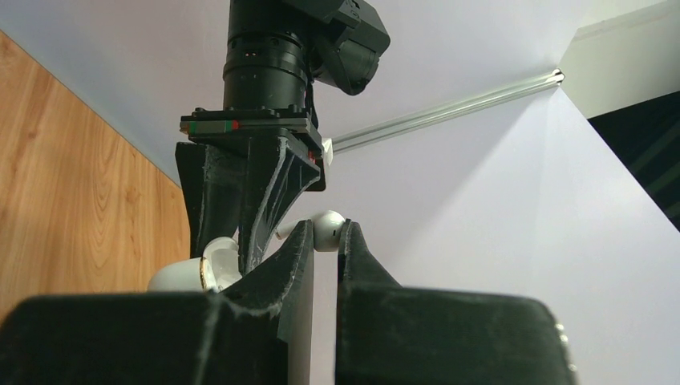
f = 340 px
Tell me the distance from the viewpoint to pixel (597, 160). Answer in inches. 29.4 inches
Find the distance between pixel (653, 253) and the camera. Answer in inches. 25.2 inches
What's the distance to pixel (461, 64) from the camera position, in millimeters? 744 millimeters
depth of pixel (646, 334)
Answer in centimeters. 58.3 centimeters
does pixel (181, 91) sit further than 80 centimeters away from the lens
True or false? false
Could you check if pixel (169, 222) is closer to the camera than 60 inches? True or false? true
